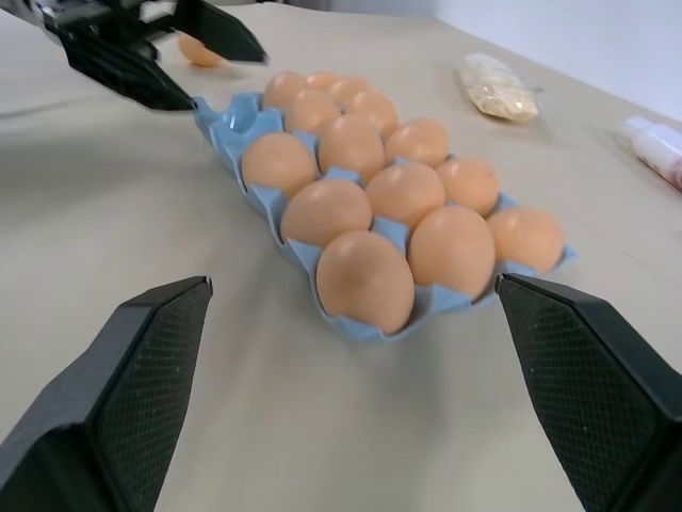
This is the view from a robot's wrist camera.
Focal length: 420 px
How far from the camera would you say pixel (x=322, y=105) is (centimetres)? 28.1
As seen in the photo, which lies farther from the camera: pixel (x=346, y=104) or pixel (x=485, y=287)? pixel (x=346, y=104)
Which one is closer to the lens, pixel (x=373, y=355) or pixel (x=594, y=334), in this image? pixel (x=594, y=334)
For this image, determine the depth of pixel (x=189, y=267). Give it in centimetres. 21.4
